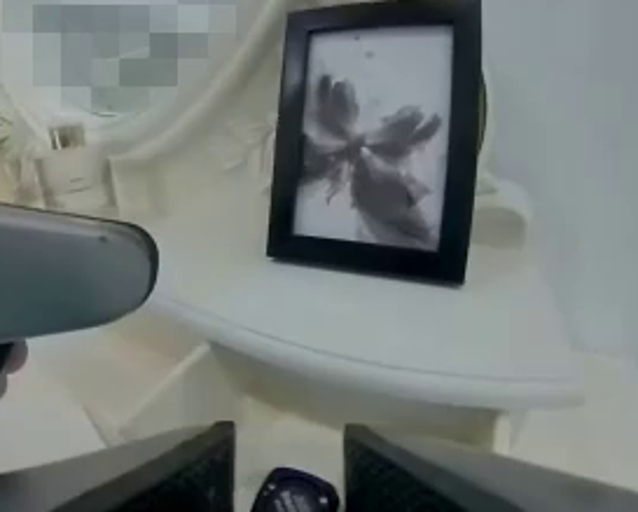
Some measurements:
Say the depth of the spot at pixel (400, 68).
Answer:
Estimated at 18.1 centimeters.
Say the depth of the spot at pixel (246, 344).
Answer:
Estimated at 15.1 centimeters.
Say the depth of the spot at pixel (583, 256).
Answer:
Estimated at 22.6 centimeters.
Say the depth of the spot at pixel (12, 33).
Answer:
Estimated at 32.3 centimeters.
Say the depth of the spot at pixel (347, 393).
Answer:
Estimated at 16.0 centimeters.
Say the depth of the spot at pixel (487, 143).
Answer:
Estimated at 20.8 centimeters.
